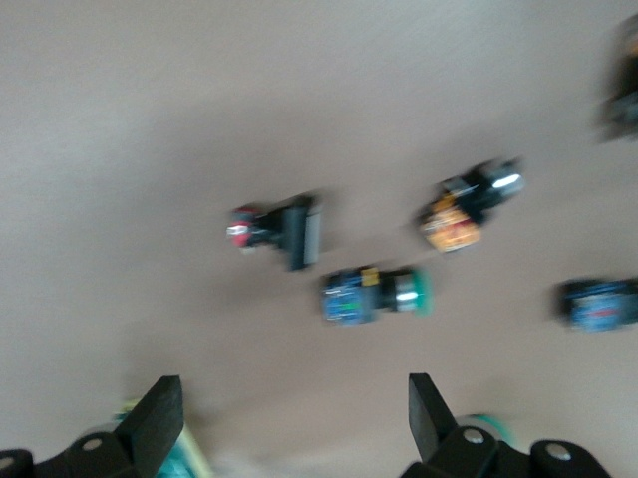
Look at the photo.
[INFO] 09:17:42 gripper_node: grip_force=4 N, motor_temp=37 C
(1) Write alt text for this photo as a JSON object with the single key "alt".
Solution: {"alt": "Blurry view from a robot gripper of several small, dark objects with colored parts scattered on a pale surface"}
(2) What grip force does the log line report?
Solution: The log line reports a grip force of 4 N.
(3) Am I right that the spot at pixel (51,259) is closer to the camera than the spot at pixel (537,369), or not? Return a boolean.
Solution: true
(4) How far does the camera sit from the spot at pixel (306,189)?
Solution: 11.4 in
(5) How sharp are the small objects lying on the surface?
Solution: They are blurry, with their edges and markings smeared.
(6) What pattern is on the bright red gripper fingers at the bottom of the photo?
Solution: The gripper fingers are black, not red.
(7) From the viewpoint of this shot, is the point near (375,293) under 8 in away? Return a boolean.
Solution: false
